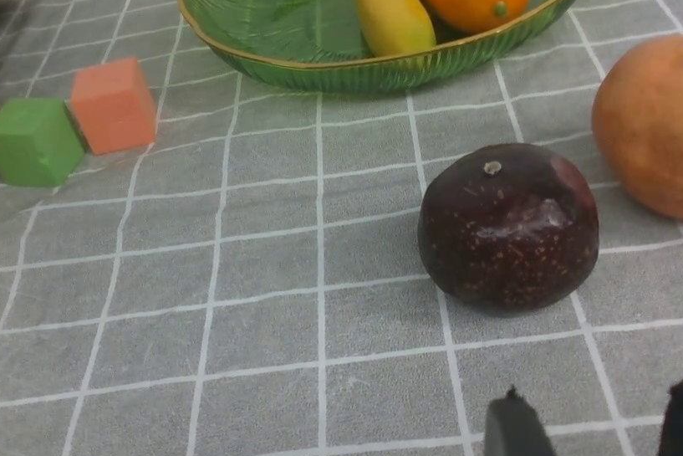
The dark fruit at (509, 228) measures 6.2 centimeters across.
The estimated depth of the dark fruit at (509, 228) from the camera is 25.5 centimeters.
